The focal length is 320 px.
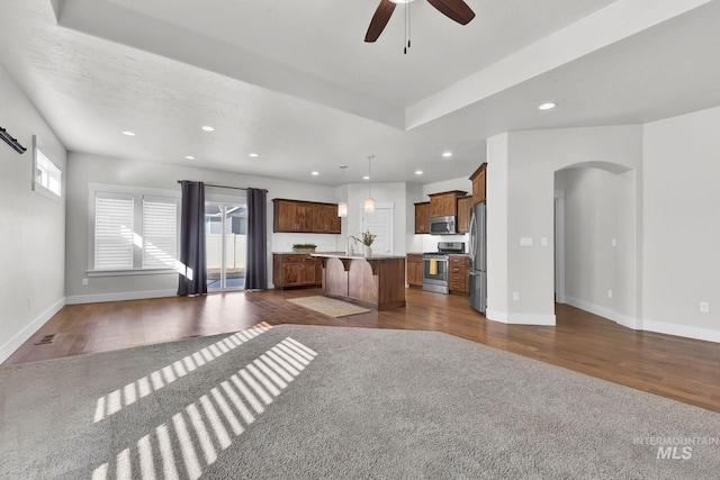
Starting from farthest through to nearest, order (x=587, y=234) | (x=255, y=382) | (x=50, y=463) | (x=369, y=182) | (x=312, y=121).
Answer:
(x=369, y=182) → (x=587, y=234) → (x=312, y=121) → (x=255, y=382) → (x=50, y=463)

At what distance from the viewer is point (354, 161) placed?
639 cm

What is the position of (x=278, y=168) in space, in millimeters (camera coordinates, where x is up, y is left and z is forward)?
(1603, 1816, 7062)

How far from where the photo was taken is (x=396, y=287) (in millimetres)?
5605

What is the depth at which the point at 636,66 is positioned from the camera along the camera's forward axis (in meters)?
2.91

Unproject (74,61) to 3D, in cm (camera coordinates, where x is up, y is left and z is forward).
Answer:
(166, 264, 294)

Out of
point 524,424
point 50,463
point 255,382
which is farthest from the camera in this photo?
point 255,382

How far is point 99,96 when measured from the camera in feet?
11.9

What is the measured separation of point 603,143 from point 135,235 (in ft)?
26.9

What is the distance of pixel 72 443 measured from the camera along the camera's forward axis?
1710mm

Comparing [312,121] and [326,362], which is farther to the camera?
[312,121]

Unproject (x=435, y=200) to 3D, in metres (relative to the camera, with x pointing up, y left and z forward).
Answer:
(1.00, -1.93, 8.08)

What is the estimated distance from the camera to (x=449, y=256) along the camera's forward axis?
292 inches

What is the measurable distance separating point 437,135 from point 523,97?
147 cm

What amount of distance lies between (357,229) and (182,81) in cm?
581

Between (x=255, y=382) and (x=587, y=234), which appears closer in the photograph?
(x=255, y=382)

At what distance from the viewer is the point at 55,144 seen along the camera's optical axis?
4.97 m

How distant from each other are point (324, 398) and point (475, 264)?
3.87m

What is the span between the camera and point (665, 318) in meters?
4.11

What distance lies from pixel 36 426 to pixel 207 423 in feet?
3.25

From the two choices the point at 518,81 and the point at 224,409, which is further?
the point at 518,81

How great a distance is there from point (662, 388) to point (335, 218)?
7359mm

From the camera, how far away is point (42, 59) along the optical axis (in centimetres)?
290
